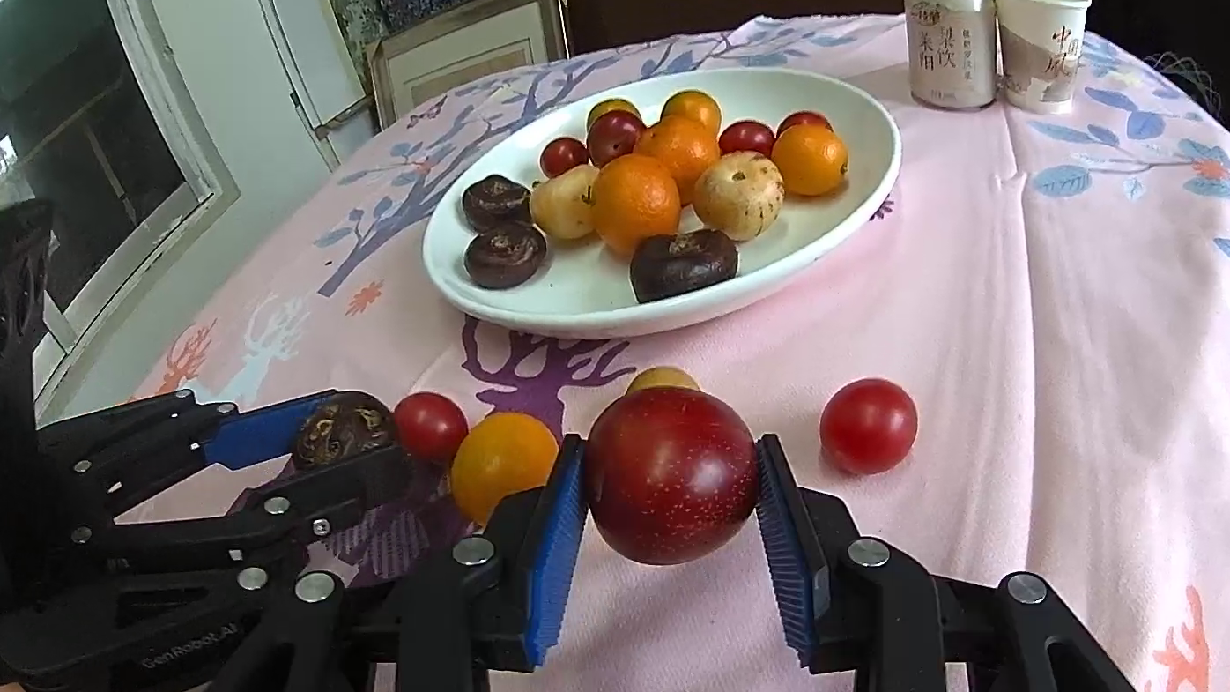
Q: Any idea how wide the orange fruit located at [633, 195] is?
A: Around 4.0 cm
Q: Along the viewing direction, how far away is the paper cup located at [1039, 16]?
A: Around 23.9 cm
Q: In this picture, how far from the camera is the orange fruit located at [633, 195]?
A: Around 22.6 cm
